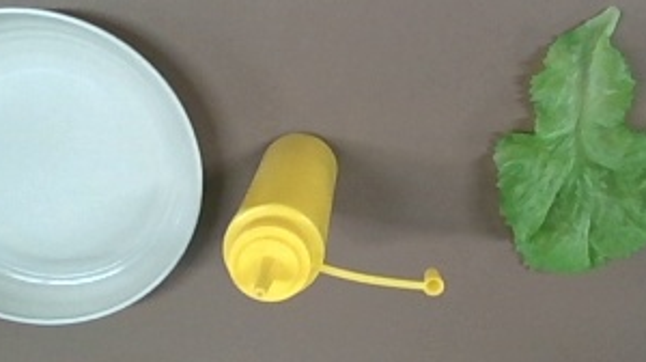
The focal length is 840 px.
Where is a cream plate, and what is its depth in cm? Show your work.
Position in the image: (33, 164)
Edges: (31, 9), (31, 322)
Size in pixels = 322 - 9 = 313 px
True size ≈ 19.5 cm
Distance from the camera = focal length · true size / size in pixels = 840 · 19.5 / 313 = 52.3 cm
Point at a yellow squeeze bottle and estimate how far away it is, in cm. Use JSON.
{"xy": [276, 233], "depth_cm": 38.0}
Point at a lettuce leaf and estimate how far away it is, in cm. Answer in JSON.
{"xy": [586, 184], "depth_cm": 52.4}
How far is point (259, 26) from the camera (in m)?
0.503
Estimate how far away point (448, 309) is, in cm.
55.8
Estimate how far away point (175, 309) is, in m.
0.549
